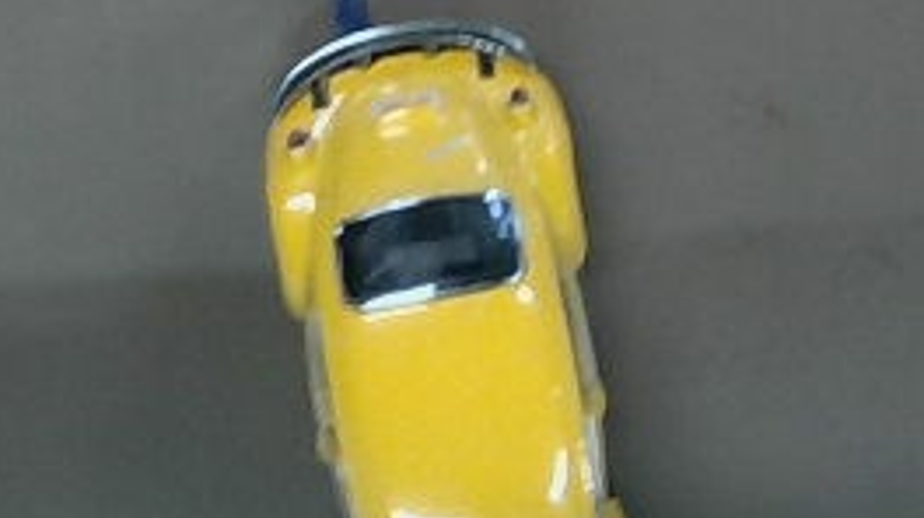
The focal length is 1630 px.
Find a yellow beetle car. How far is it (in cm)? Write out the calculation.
Position in the image: (428, 236)
Opposite edges: (312, 404), (592, 362)
Apparent span = √((592 - 312)² + (404 - 362)²) = 283 px
Physical span ≈ 4.3 cm
Depth = focal length · physical span / apparent span = 1630 · 4.3 / 283 = 24.8 cm
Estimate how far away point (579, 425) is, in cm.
24.1
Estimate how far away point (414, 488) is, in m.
0.241
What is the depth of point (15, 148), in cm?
26.6
